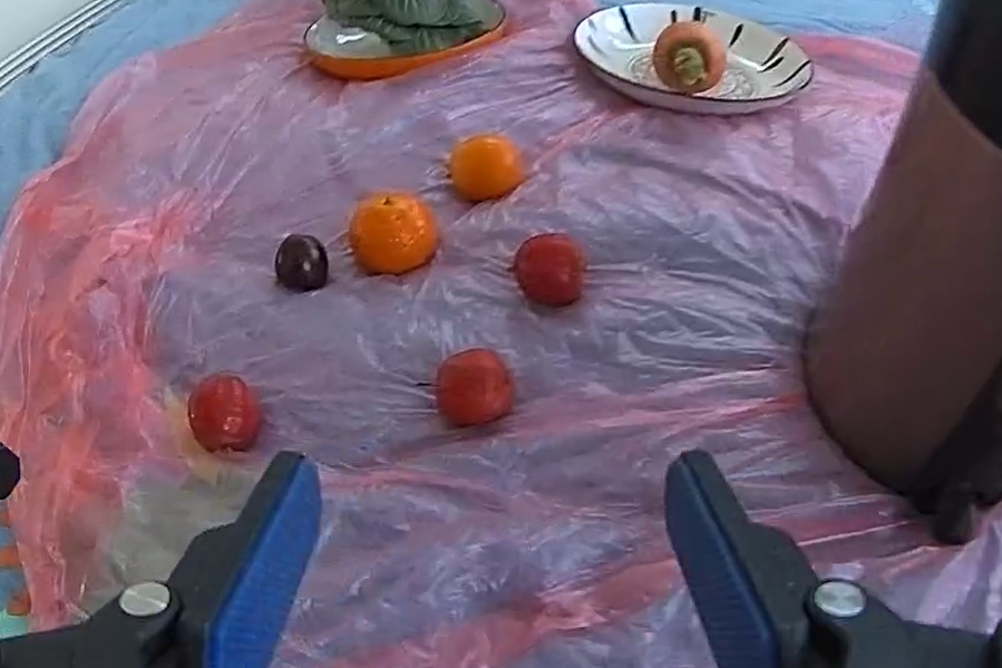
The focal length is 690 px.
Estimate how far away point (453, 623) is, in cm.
22.0
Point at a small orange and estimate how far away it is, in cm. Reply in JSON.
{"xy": [390, 228], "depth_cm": 34.8}
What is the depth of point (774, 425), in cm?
27.7
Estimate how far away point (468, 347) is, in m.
0.317
